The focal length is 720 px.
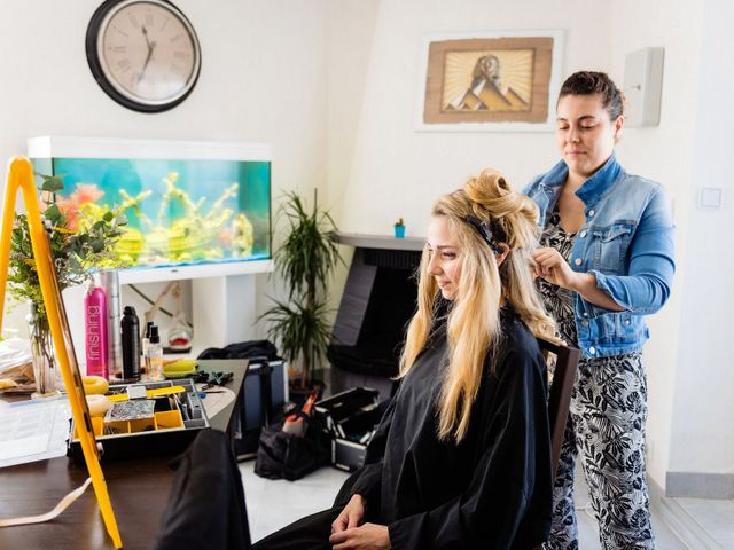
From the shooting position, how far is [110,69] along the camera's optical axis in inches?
134

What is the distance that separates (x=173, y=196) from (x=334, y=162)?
1.28 metres

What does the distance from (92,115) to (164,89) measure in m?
0.38

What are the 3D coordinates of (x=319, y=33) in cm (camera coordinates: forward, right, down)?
(419, -28, -140)

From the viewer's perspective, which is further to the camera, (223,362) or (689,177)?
(689,177)

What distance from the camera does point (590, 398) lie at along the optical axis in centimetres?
179

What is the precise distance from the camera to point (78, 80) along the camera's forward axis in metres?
3.34

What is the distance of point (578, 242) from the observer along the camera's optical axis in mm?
1845

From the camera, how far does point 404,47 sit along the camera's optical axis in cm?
375

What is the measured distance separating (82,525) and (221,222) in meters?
2.48

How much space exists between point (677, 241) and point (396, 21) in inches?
74.2

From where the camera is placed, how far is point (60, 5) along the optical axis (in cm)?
325

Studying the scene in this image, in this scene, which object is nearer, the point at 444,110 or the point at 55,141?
the point at 55,141

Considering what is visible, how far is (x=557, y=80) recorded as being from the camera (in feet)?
11.4

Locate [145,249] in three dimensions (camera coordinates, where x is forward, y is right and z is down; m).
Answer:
(3.26, -1.00, -0.12)

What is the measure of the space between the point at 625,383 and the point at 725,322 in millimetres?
1213

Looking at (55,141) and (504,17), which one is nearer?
(55,141)

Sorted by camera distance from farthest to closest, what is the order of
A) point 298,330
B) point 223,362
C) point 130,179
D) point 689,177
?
1. point 298,330
2. point 130,179
3. point 689,177
4. point 223,362

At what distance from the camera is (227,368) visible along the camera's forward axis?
198cm

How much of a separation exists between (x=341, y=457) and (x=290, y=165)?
5.90 feet

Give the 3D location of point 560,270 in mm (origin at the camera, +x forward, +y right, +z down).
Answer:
(1667, 446, -9)

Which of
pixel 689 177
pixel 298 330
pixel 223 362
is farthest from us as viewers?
pixel 298 330

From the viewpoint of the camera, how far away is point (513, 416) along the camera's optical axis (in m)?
1.29
